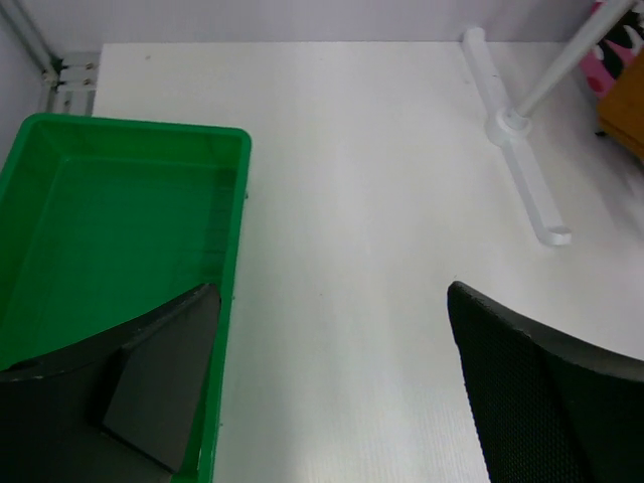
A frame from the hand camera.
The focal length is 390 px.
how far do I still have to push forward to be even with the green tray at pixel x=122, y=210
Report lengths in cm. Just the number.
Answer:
23.5
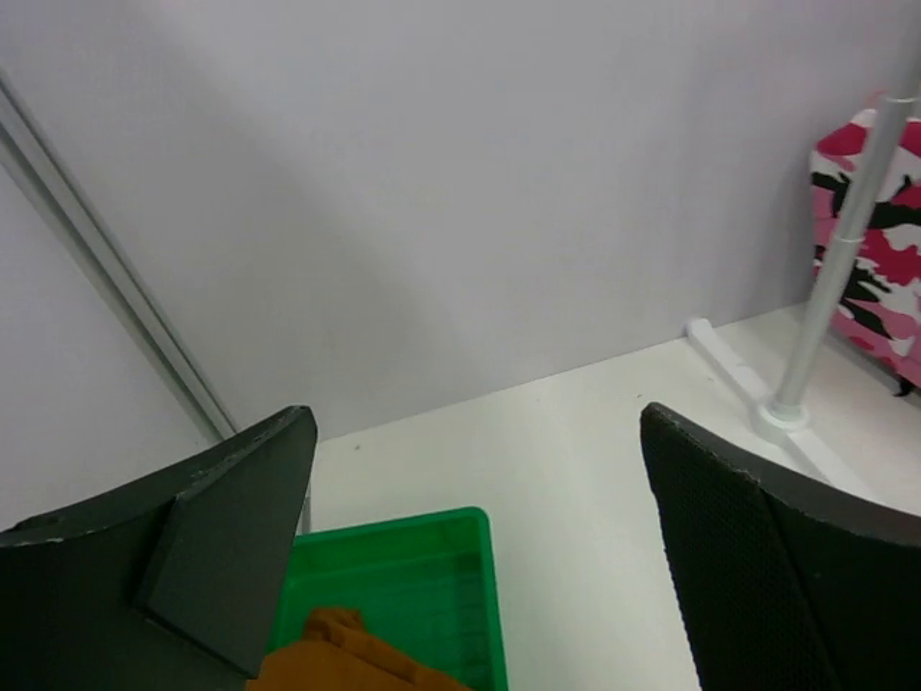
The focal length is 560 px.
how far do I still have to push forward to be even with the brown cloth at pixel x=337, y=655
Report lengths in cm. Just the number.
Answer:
2.6
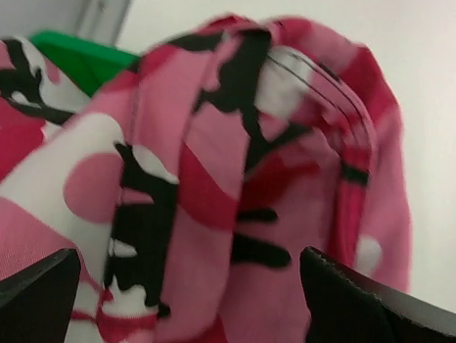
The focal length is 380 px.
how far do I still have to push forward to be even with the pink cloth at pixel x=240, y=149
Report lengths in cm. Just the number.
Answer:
3.9
